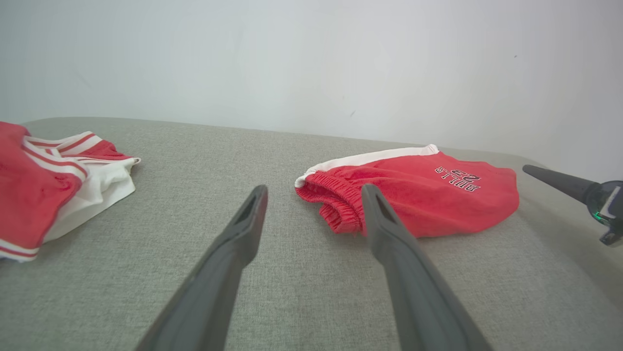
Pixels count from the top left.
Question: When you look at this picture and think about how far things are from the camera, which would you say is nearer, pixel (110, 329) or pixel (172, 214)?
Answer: Pixel (110, 329)

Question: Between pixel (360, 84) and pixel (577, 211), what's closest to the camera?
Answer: Pixel (577, 211)

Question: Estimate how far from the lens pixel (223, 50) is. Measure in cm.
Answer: 47.6 cm

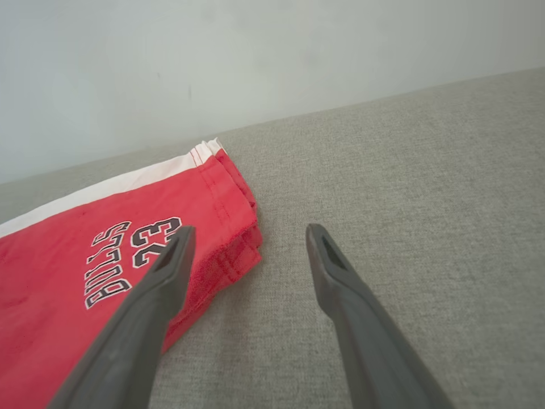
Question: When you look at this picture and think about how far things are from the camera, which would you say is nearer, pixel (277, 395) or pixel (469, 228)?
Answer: Pixel (277, 395)

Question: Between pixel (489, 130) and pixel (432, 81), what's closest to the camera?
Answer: Pixel (489, 130)

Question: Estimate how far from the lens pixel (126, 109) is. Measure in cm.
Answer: 44.1 cm

